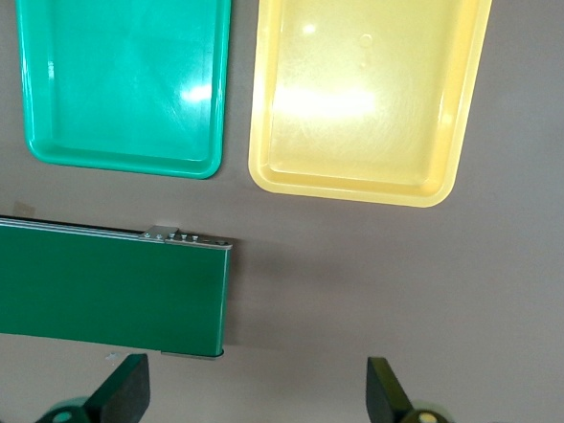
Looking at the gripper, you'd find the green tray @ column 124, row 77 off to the left in this shot.
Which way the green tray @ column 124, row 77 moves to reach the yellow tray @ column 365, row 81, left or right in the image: right.
